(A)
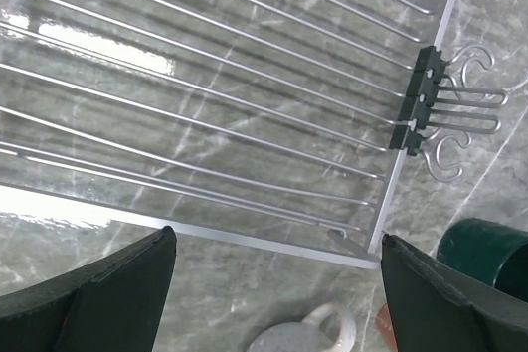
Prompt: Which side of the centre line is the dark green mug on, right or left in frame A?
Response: right

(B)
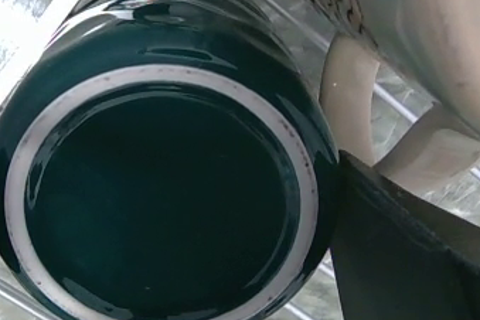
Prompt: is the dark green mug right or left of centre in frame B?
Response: left

